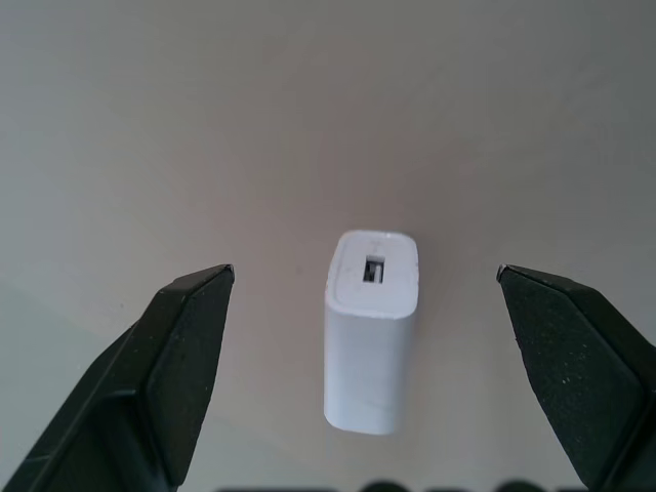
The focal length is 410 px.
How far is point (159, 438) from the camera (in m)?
0.06
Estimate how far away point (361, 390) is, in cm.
11.3
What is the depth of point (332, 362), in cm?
11.0
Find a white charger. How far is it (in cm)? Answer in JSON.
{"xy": [370, 327], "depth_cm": 10.1}
